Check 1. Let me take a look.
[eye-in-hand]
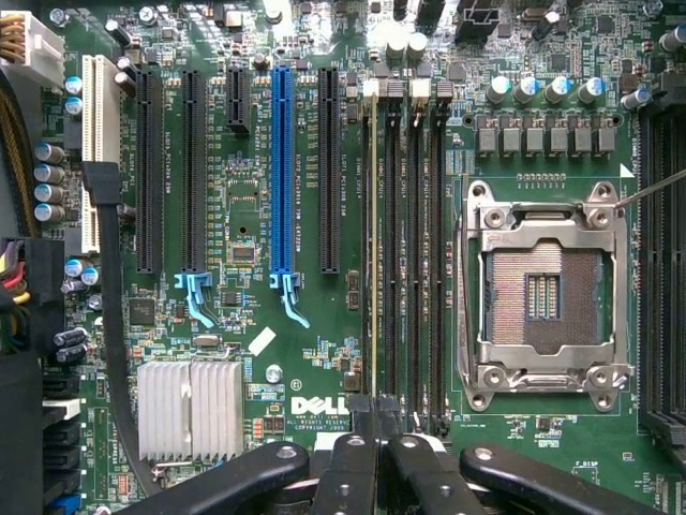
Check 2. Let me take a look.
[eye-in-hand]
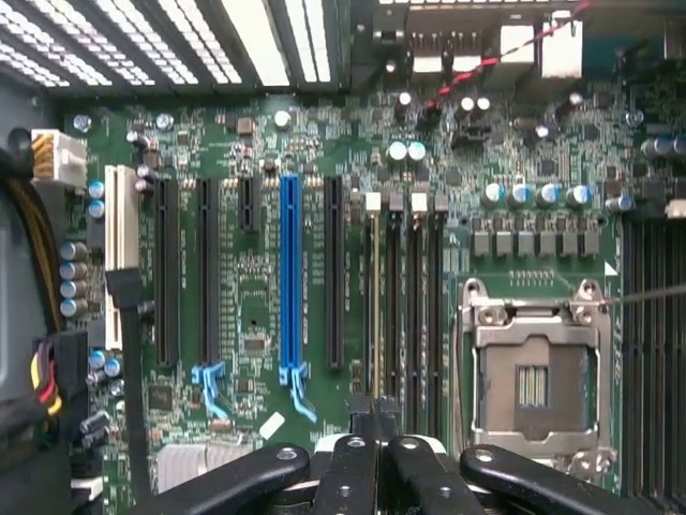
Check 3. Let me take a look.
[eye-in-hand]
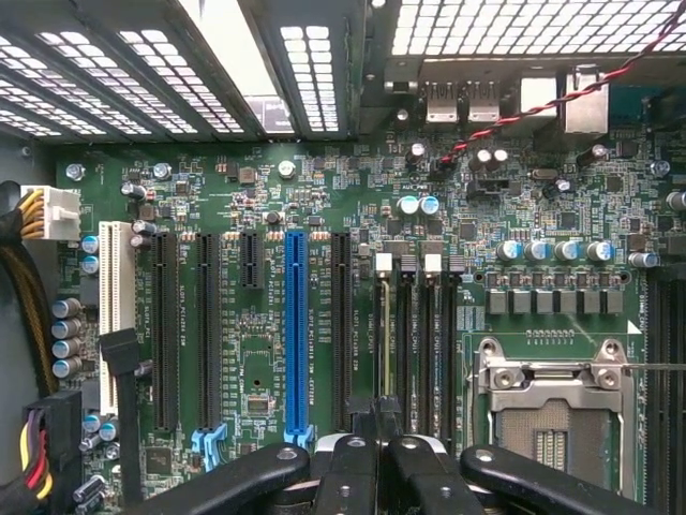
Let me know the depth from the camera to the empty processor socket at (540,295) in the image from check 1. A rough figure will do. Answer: The depth is 188 millimetres.
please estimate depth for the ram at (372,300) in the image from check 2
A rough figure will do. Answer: The depth is 206 millimetres.
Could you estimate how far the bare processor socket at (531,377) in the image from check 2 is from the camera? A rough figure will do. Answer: Maybe 203 millimetres.
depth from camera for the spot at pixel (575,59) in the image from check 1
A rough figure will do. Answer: Somewhere near 191 millimetres.
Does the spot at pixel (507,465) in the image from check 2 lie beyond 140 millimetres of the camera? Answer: No
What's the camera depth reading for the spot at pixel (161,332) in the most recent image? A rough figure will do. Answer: 194 millimetres or so.
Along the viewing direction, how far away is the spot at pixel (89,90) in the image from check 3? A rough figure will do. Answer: Roughly 137 millimetres from the viewpoint.
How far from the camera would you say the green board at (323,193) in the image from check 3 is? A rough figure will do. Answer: Roughly 197 millimetres.
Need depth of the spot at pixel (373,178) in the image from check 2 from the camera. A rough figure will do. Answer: I'd say 208 millimetres.
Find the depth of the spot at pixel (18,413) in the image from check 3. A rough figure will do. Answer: About 187 millimetres.
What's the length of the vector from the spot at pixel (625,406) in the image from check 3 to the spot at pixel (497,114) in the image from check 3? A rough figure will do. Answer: Just about 145 millimetres.
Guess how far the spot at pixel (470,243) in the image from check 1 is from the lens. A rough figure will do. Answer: It's about 190 millimetres away.
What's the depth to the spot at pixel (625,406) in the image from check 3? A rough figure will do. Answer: About 192 millimetres.
